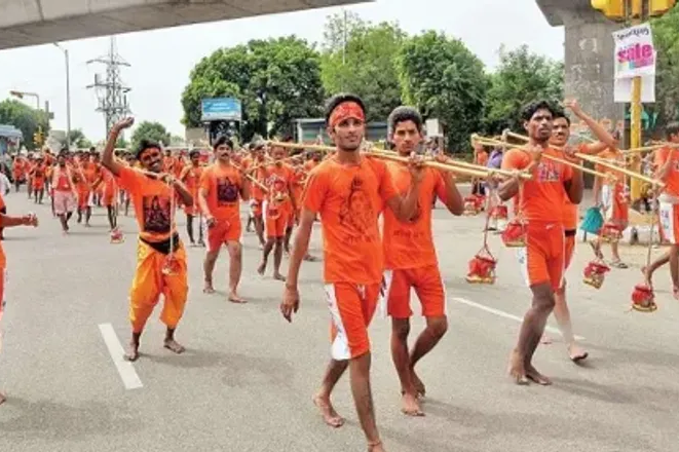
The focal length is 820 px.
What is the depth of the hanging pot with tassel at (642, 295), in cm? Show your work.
Endpoints: (643, 282), (643, 312)
True size: about 20.3 cm
Apparent size = 312 - 282 = 30 px
Distance from the camera = focal length * true size / apparent size = 820 * 20.3 / 30 = 554.9 cm
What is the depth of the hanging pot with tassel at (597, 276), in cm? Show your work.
Endpoints: (601, 260), (589, 285)
True size: about 20.2 cm
Apparent size = sqrt((601 - 589)^2 + (285 - 260)^2) = 28 px
Distance from the camera = focal length * true size / apparent size = 820 * 20.2 / 28 = 591.6 cm
